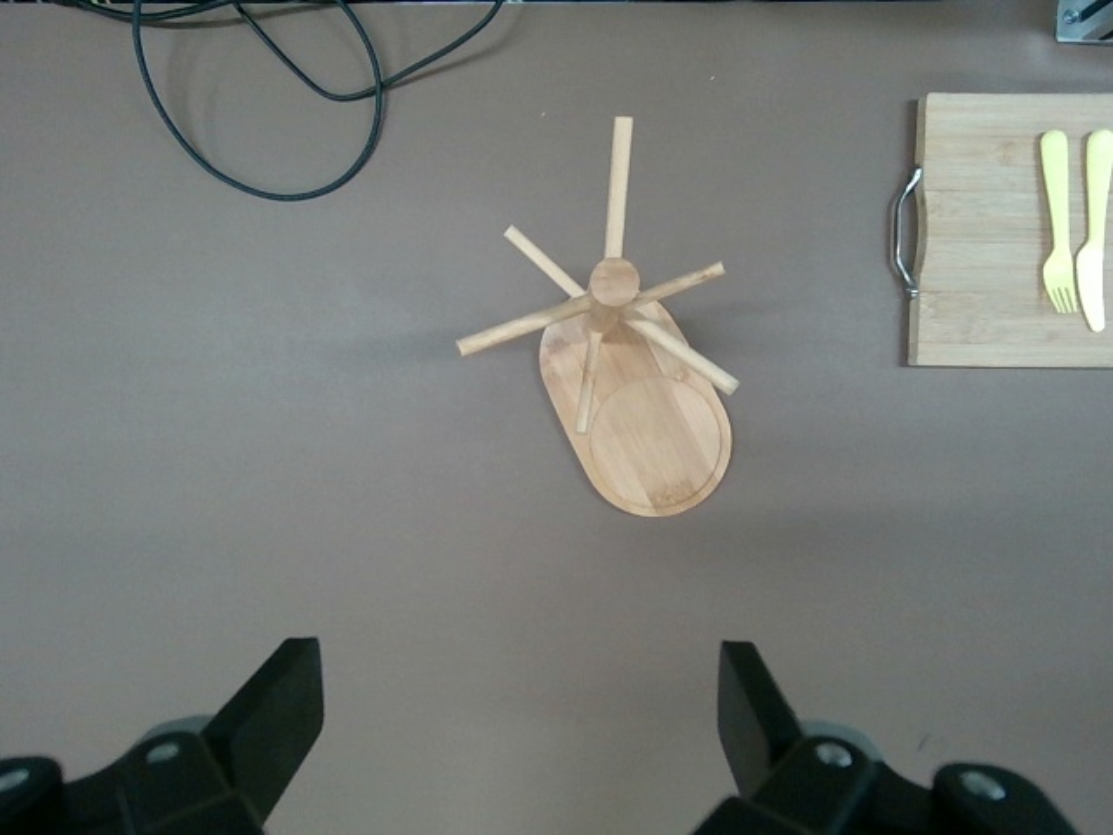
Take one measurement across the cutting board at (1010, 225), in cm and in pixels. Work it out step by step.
Physical size ~ 23.8 cm
Opposite edges: (1010, 94), (1010, 366)
Apparent size = 366 - 94 = 272 px
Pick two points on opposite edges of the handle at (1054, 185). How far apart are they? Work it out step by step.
Physical size ~ 10.0 cm
Opposite edges: (1053, 131), (1056, 247)
Apparent size = sqrt((1056 - 1053)**2 + (247 - 131)**2) = 116 px
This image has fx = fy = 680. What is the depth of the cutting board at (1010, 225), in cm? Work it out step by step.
Distance = focal length * physical size / apparent size = 680 * 23.8 / 272 = 59.5 cm
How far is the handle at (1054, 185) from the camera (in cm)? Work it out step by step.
Distance = focal length * physical size / apparent size = 680 * 10.0 / 116 = 58.6 cm
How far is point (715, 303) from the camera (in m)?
0.616
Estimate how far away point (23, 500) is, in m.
0.629
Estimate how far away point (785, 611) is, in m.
0.632
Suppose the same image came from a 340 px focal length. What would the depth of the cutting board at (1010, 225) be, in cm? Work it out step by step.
Distance = focal length * physical size / apparent size = 340 * 23.8 / 272 = 29.8 cm
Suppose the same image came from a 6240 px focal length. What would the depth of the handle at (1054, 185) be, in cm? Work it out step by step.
Distance = focal length * physical size / apparent size = 6240 * 10.0 / 116 = 537.9 cm
